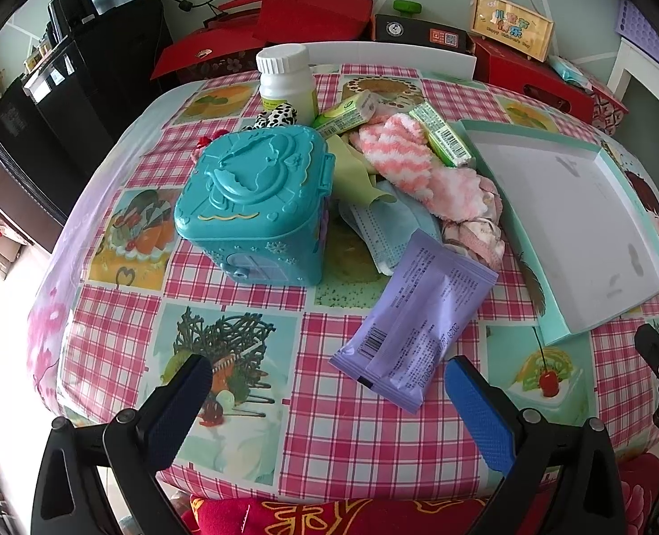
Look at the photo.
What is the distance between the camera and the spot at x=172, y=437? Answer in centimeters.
6.3
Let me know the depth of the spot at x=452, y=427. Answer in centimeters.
13.6
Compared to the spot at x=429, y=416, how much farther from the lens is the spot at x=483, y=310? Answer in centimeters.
3.2
